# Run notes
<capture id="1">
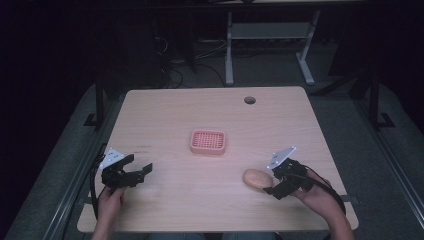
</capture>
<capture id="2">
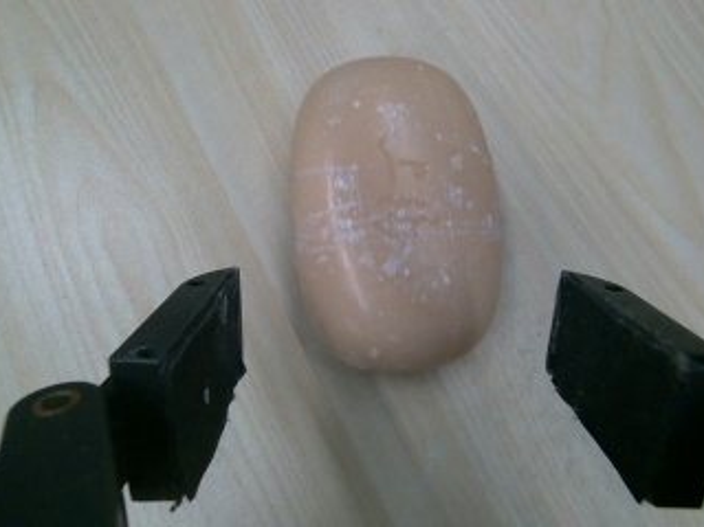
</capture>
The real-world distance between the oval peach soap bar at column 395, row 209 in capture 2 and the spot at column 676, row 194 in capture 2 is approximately 0.105 m.
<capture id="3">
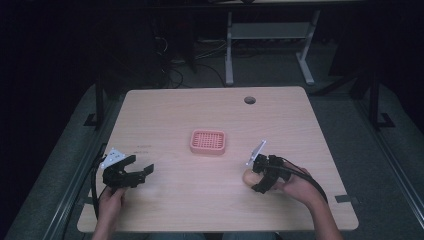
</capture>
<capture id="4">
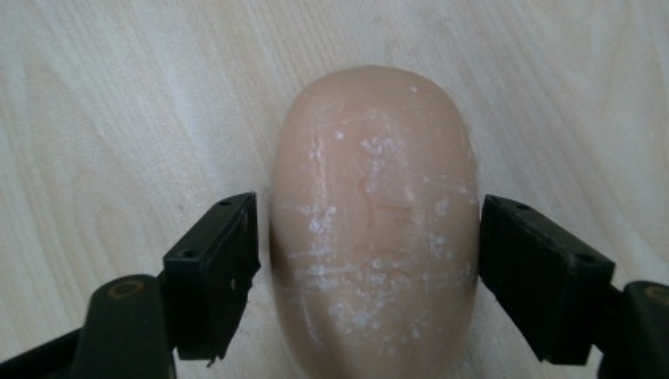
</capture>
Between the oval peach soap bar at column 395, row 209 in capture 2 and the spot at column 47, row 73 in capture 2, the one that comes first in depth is the oval peach soap bar at column 395, row 209 in capture 2.
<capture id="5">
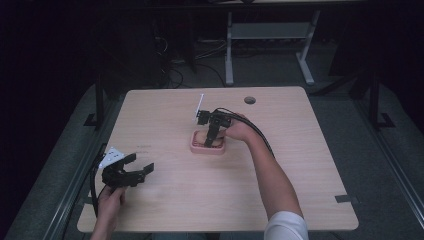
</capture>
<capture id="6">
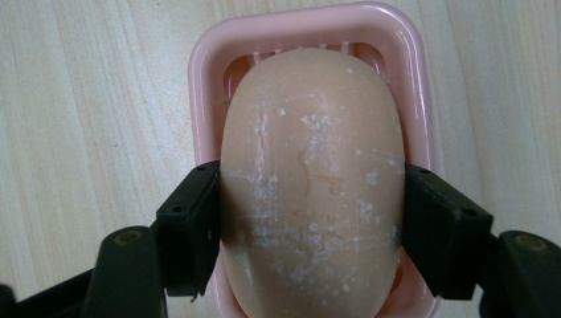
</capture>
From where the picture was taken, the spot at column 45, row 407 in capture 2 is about 0.061 m away.
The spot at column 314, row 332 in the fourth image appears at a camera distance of 0.089 m.
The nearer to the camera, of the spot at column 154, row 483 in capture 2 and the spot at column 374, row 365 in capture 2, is the spot at column 154, row 483 in capture 2.
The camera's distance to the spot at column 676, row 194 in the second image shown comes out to 0.160 m.
